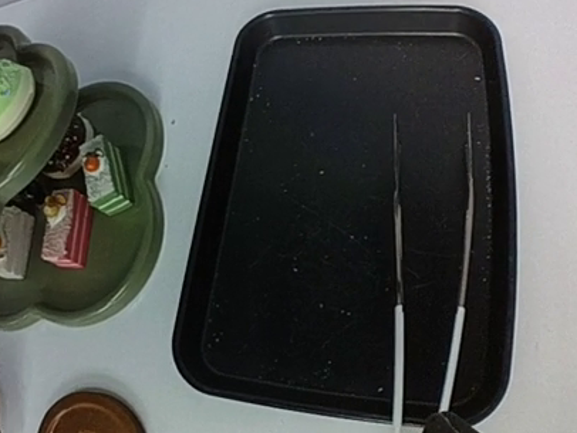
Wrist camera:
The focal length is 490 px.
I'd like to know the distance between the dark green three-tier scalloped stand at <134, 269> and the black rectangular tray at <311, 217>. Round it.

Approximately 15 centimeters.

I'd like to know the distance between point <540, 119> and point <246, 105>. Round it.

Approximately 26 centimeters.

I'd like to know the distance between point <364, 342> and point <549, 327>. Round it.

Approximately 14 centimeters.

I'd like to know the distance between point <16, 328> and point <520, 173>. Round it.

Approximately 47 centimeters.

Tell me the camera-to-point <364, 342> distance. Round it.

Approximately 34 centimeters.

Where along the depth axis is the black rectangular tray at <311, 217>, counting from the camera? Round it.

Approximately 39 centimeters.

